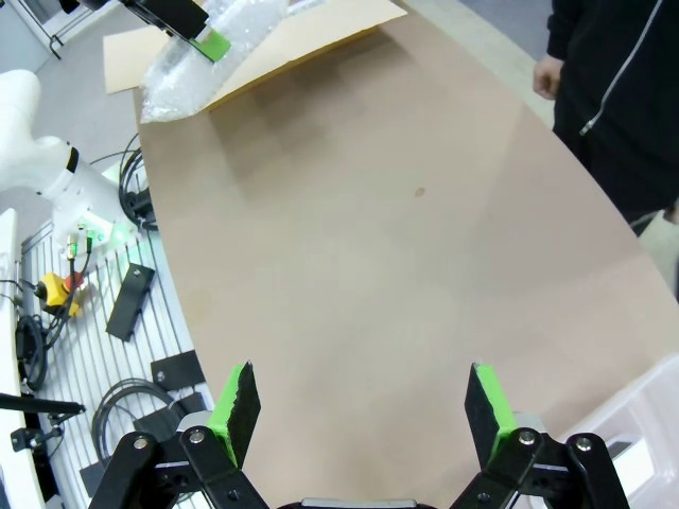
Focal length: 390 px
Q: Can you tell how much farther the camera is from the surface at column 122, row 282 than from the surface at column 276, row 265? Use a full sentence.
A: The surface at column 122, row 282 sits deeper in the scene than the surface at column 276, row 265, by 170 mm.
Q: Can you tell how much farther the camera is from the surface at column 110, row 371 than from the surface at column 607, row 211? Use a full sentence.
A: The surface at column 110, row 371 sits deeper in the scene than the surface at column 607, row 211, by 168 mm.
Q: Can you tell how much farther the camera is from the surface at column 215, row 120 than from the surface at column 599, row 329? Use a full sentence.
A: The surface at column 215, row 120 sits deeper in the scene than the surface at column 599, row 329, by 198 mm.
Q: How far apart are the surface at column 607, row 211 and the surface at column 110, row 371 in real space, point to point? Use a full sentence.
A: The straight-line distance between the surface at column 607, row 211 and the surface at column 110, row 371 is 862 mm.
